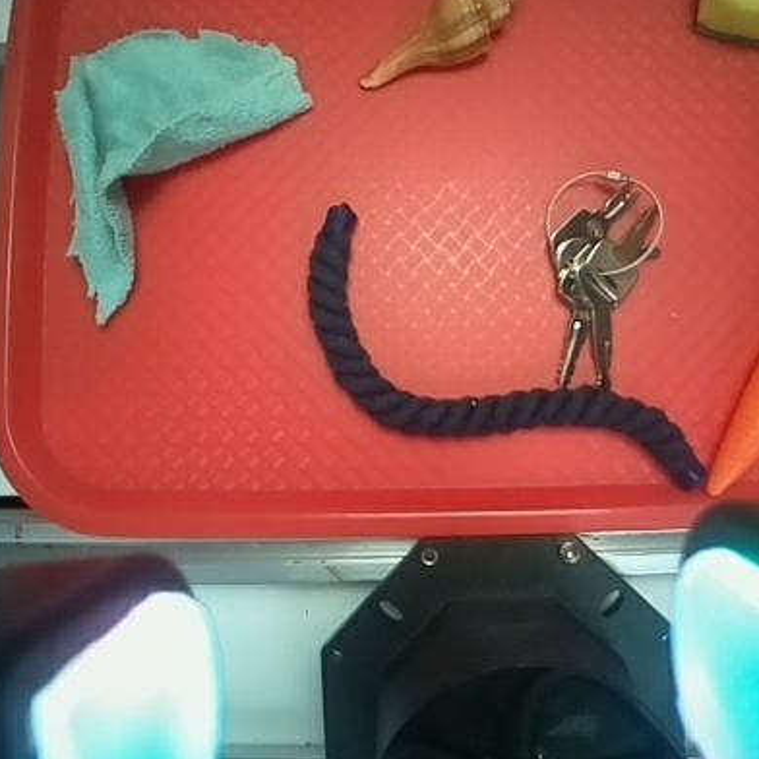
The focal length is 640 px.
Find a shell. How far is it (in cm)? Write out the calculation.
Location: (448, 28)
Edge pixels: (427, 17), (475, 59)
Size in the image = √((475 - 427)² + (59 - 17)²) = 64 px
Physical size ≈ 2.8 cm
Distance = focal length × physical size / size in the image = 640 × 2.8 / 64 = 28.0 cm
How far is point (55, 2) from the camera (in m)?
0.294
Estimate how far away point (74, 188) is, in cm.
27.5
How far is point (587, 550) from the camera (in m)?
0.271
